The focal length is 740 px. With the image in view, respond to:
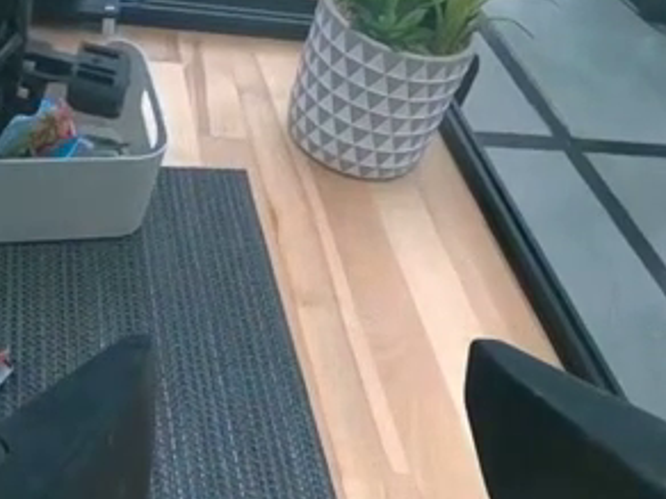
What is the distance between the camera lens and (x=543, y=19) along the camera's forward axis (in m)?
3.156

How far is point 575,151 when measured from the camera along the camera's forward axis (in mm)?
2470

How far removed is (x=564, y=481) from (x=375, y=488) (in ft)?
1.255

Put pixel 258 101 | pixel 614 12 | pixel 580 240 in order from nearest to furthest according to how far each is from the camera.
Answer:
1. pixel 258 101
2. pixel 580 240
3. pixel 614 12

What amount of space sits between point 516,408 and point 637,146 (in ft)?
8.921

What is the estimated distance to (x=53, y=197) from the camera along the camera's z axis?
18.21 inches

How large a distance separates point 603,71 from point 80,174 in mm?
2831

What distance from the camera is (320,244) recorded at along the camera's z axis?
1.891 feet

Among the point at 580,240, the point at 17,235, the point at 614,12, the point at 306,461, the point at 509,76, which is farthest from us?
the point at 614,12

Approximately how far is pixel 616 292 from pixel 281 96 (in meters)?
1.539

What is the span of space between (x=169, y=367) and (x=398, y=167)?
0.287 metres

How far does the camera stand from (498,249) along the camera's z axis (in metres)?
0.637

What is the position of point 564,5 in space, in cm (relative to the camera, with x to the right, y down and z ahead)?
(97.9, -104.7, 332.7)

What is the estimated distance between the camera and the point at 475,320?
0.570 metres

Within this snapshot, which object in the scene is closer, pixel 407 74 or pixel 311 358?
pixel 311 358

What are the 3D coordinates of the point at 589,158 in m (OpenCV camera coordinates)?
(0.800, -0.288, 2.459)

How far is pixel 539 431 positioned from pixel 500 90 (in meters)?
2.668

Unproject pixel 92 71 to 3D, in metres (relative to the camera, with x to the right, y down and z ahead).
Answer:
(-0.142, -0.105, 0.423)

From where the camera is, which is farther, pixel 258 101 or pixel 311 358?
pixel 258 101

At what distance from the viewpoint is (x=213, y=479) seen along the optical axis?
416 millimetres

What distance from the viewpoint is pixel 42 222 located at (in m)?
0.477

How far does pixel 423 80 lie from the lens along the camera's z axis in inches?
22.83

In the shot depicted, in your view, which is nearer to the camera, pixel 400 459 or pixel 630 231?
pixel 400 459
